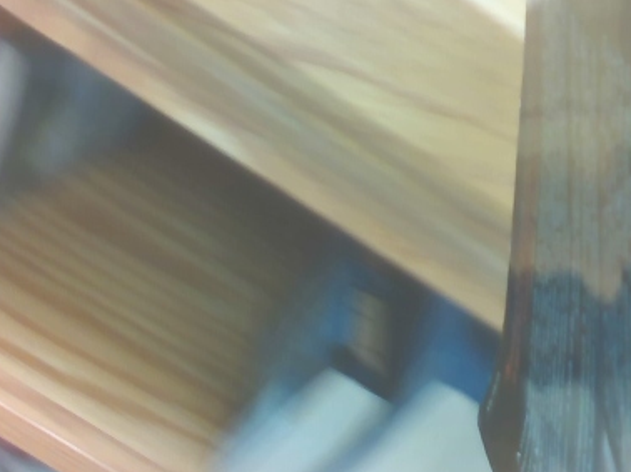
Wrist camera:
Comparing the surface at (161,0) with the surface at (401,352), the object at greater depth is the surface at (401,352).
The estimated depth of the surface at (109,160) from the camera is 68.3 cm.
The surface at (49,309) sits 56.9 cm from the camera.
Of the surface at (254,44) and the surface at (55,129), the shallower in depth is the surface at (254,44).
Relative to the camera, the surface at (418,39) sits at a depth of 31.4 cm.
